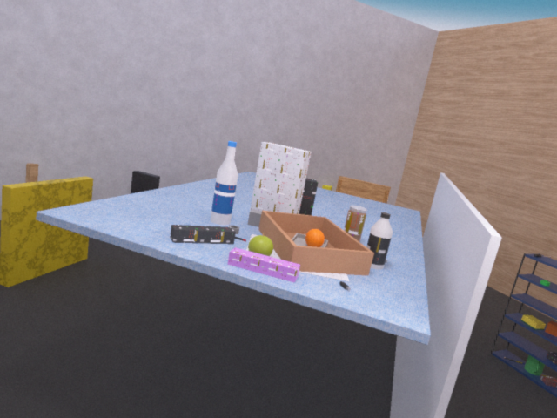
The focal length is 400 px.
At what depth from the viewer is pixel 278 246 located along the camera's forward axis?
1267 millimetres

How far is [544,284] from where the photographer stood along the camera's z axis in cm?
237.2

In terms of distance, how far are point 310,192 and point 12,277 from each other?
6.189 feet

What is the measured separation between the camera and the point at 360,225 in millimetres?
1512

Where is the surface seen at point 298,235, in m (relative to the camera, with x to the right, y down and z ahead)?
(0.075, 0.097, 1.480)

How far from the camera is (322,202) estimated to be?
2.250 metres

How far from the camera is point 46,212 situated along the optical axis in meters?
1.270

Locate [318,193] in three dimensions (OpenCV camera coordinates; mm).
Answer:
(251, -95, 2504)

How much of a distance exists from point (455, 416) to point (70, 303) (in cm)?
211.5

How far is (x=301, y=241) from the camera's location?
4.716 feet

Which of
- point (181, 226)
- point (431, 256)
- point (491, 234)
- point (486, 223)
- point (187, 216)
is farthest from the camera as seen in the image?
point (431, 256)

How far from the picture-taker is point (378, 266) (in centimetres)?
131.1

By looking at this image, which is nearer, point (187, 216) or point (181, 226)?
point (181, 226)

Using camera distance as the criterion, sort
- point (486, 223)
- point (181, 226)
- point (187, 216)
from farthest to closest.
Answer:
point (187, 216) → point (181, 226) → point (486, 223)

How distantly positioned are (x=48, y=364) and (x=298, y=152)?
1441mm

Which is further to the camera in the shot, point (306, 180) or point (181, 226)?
point (306, 180)

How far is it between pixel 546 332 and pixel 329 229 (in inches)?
70.35

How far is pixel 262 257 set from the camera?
3.662ft

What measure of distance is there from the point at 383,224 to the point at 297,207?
38.3 centimetres

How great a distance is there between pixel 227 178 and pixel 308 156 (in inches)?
12.71

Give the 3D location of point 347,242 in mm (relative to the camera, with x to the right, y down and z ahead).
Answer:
(233, 113, 1361)

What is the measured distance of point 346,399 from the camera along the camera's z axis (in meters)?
1.922
